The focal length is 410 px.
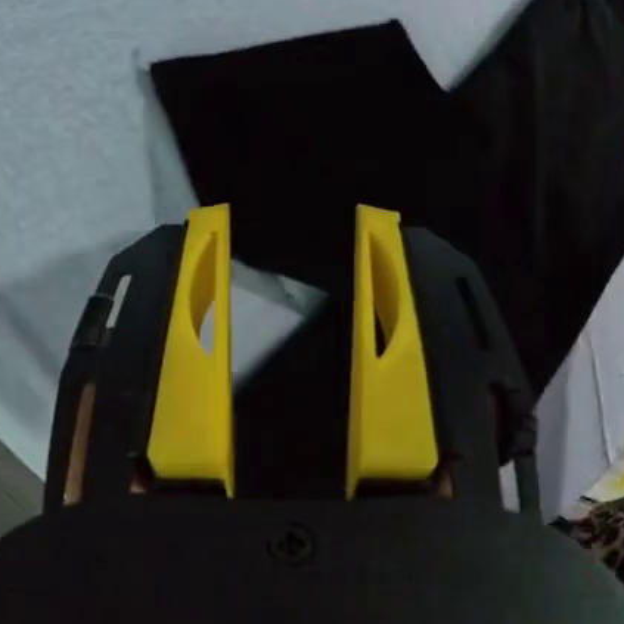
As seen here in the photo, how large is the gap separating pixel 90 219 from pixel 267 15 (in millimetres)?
155

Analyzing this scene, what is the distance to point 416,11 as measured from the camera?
24.7 centimetres

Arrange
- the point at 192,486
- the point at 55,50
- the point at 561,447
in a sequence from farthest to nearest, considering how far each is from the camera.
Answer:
the point at 561,447 > the point at 55,50 > the point at 192,486

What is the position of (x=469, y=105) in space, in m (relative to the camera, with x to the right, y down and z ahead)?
(0.122, -0.150, 0.274)

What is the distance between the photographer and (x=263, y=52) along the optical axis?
8.04 inches

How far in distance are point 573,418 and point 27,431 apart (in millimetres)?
474

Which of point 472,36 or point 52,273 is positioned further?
point 472,36

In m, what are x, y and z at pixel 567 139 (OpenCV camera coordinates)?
(0.246, -0.150, 0.327)

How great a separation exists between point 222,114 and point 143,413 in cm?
18.0

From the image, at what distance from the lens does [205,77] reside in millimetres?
192

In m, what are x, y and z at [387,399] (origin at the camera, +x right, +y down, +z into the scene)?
(0.014, 0.016, 0.077)

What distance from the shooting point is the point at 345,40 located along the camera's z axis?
0.741 feet

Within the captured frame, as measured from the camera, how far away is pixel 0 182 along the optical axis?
15.6cm

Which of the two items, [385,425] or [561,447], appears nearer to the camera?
[385,425]

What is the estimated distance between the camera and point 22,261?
6.64 inches

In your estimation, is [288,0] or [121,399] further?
[288,0]

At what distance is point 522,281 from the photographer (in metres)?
0.31

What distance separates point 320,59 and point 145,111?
0.374ft

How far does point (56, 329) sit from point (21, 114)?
0.11 metres

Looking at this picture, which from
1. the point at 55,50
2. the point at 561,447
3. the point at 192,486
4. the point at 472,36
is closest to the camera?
the point at 192,486

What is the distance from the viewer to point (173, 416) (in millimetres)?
73

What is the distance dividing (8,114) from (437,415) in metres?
0.22

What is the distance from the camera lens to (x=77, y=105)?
0.544 ft
